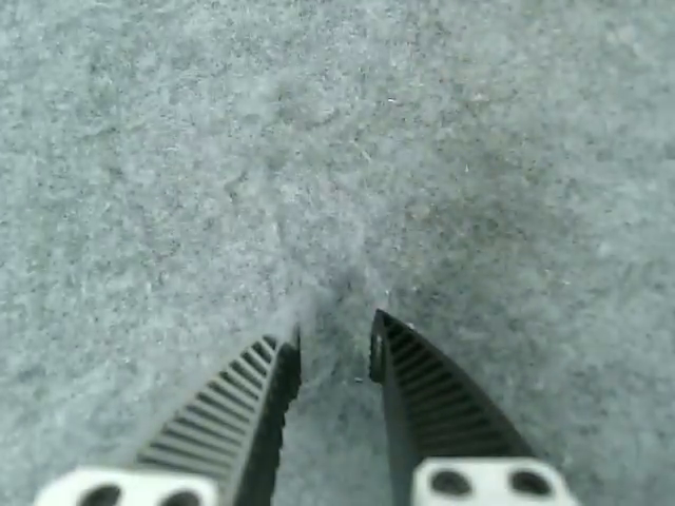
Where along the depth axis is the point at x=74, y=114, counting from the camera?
186 mm or so.

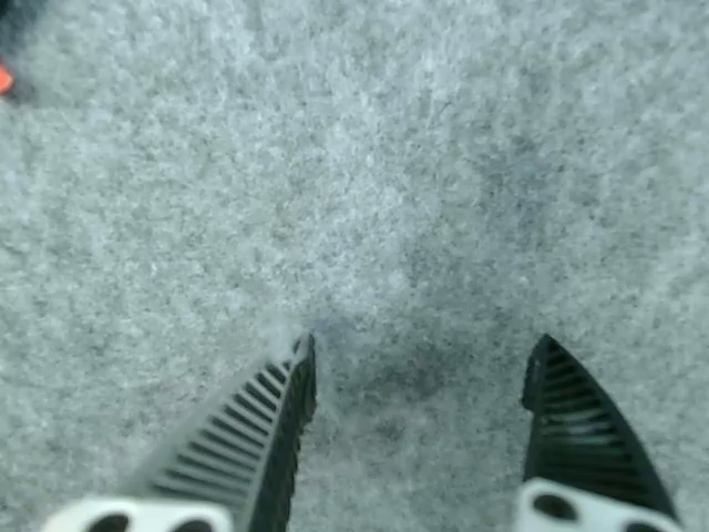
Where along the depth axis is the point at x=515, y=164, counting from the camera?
127 mm or so.

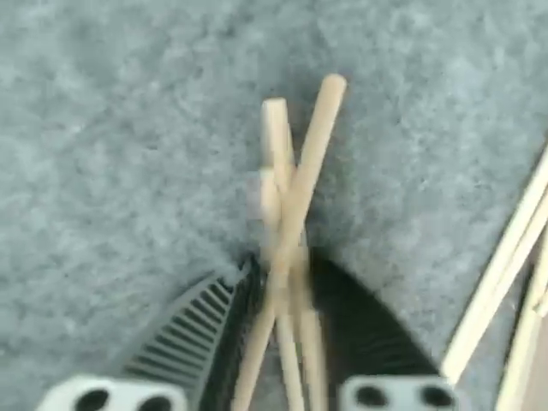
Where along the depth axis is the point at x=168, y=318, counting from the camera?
97 mm or so.

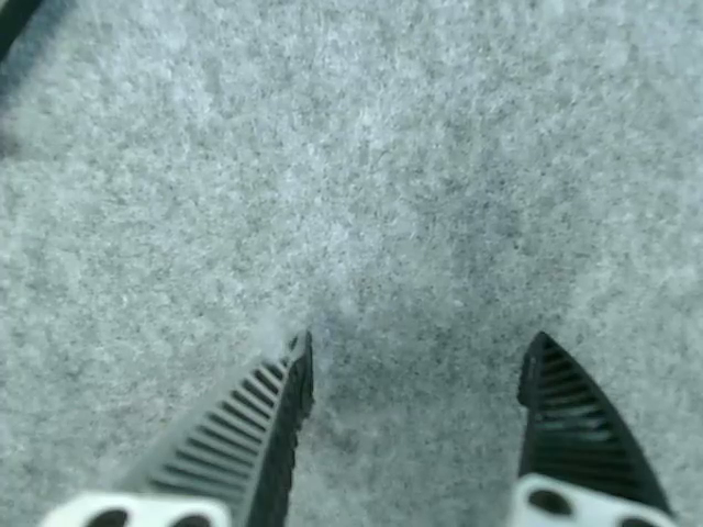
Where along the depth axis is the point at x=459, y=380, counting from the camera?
161 mm or so.

